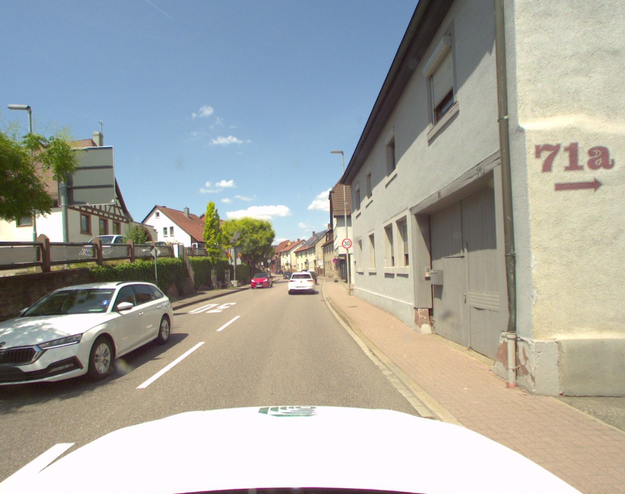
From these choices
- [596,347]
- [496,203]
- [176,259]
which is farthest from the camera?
[176,259]

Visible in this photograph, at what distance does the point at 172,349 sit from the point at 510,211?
6.38 metres

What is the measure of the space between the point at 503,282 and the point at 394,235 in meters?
5.61

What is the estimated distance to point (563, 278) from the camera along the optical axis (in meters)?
4.49

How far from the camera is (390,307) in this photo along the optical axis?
11103 mm

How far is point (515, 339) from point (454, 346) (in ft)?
7.47

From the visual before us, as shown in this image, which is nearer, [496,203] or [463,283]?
[496,203]

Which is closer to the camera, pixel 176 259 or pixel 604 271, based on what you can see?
pixel 604 271

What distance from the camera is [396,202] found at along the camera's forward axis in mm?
10099

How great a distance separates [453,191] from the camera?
21.3ft

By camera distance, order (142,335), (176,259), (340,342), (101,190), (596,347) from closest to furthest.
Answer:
(596,347), (142,335), (340,342), (101,190), (176,259)

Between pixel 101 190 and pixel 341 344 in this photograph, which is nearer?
pixel 341 344

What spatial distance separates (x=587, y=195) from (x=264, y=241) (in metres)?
41.4

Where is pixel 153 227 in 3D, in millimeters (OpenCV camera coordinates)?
(-18190, -2209, 38990)

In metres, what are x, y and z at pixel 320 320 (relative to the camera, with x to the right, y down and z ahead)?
(0.21, 2.31, 11.07)

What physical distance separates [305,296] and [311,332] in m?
11.9

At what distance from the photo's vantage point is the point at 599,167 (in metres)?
4.55

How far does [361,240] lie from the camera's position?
16655 mm

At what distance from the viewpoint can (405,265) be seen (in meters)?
10.2

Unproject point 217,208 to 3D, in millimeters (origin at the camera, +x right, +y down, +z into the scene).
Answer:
(-8416, -3254, 30814)

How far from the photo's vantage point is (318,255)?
3069 inches

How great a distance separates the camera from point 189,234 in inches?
1849

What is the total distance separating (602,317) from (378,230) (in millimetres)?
8280
